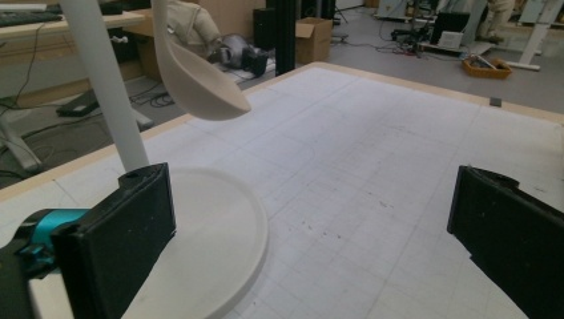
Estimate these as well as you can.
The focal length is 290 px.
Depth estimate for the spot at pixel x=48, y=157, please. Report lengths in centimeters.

approx. 154.2 centimeters

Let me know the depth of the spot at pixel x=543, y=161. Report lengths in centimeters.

approx. 39.8 centimeters

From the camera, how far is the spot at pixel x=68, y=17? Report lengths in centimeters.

approx. 16.4 centimeters

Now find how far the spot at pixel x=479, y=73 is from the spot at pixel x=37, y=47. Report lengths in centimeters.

approx. 340.3 centimeters

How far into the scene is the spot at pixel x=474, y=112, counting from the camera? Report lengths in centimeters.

approx. 52.4 centimeters

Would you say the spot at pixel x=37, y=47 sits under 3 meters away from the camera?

yes

